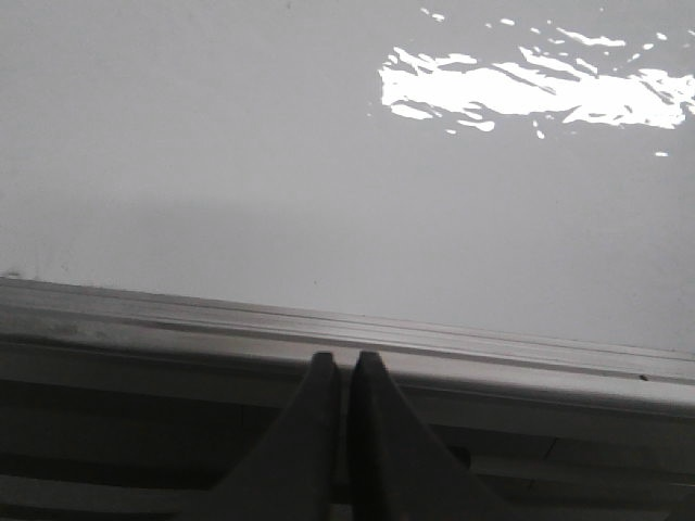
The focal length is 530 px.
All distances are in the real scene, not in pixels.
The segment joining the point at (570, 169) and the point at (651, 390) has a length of 8 centimeters.
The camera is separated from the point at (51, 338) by 17 centimeters.
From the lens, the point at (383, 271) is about 19 centimeters away.
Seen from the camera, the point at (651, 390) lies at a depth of 18 centimeters.
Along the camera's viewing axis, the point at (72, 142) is 19 centimeters out.
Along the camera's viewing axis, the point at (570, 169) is 19 centimeters out.
